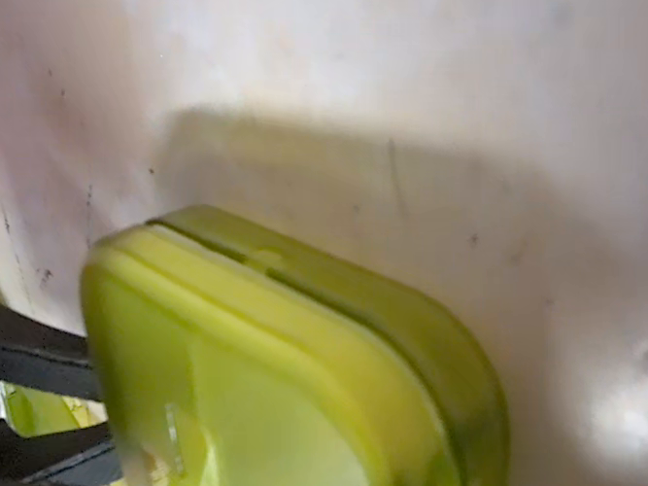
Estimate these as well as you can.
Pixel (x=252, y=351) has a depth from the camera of 0.08 metres.
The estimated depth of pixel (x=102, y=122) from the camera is 0.13 metres.
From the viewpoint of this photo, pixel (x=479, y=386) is 0.07 metres away.
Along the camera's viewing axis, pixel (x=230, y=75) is 0.09 metres out.
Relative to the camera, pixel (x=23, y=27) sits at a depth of 0.14 metres.
